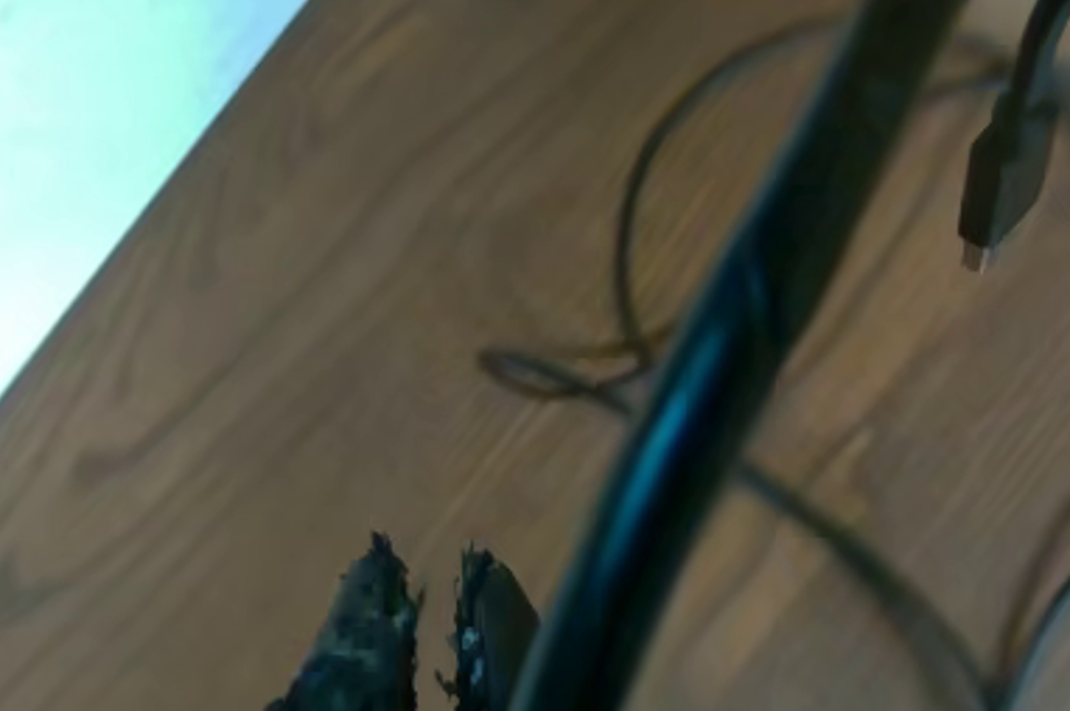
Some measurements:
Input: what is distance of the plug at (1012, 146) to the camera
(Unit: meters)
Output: Roughly 0.341 meters.
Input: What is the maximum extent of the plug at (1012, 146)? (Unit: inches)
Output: 2.6 inches, roughly.
